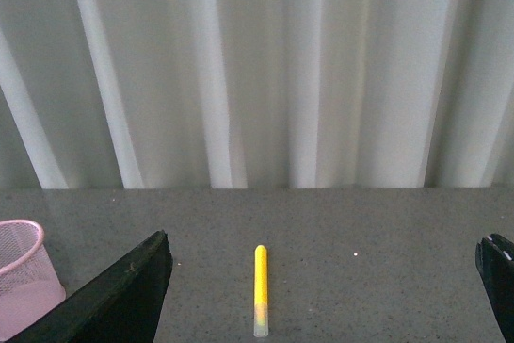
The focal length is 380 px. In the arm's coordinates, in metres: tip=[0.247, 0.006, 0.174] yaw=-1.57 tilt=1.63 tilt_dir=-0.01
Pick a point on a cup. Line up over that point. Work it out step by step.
Cup: pixel (14, 275)
Where the gripper would land: below the image
Gap right in the image ≈ -0.275 m
Gap up in the image ≈ 0.189 m
Image right, in the arm's axes = (cos(yaw), sin(yaw)) = (cos(-1.57), sin(-1.57)) = (0.001, -1.000)
Image up, in the arm's axes = (-sin(yaw), cos(yaw)) = (1.000, 0.001)
Move = gap right × image right + gap up × image up = -0.275 × (0.001, -1.000) + 0.189 × (1.000, 0.001) = (0.189, 0.275) m
Target = tip + move = (0.247, 0.006) + (0.189, 0.275) = (0.436, 0.281) m
Distance to move = √(0.189² + 0.275²) = 0.334 m
Lined up already (within 0.02 m)? 0.334 ≥ 0.02, so no
